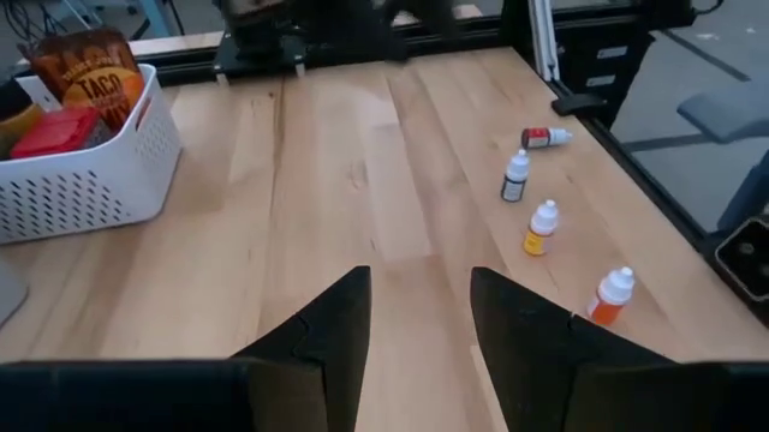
Along the gripper's pointing direction, would the white cap seen at (546, 216) lie beyond a 40 cm advance?
Nope

What side-to-side motion aligns the claw with the white cap seen at (546, 216)? (in centimeters)
10.4 cm right

